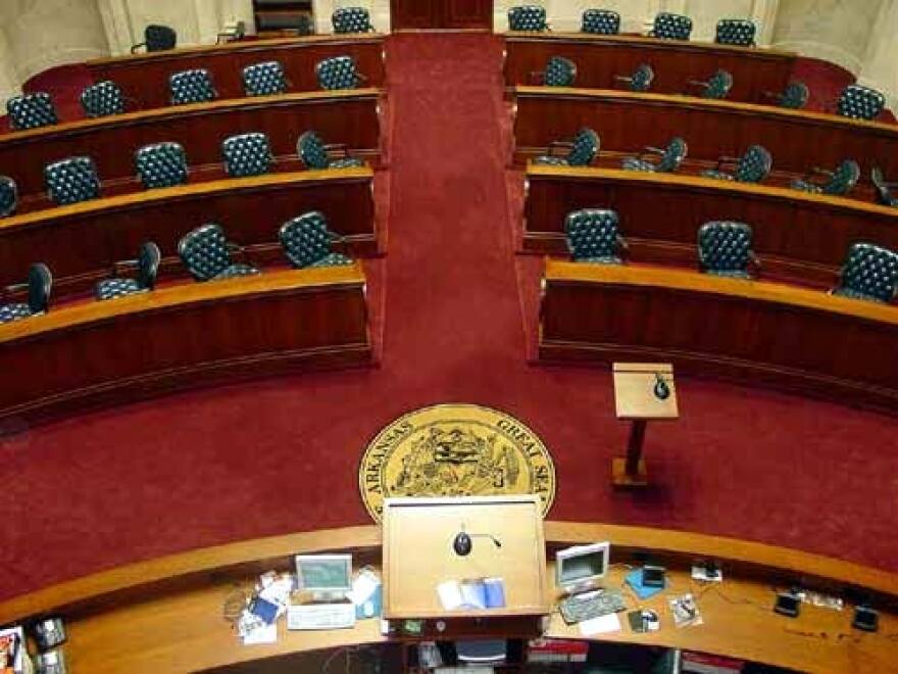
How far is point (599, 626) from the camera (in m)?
4.375
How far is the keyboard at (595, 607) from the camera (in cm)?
444.1
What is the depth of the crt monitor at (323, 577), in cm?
432.4
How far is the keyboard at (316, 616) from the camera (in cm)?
438.3
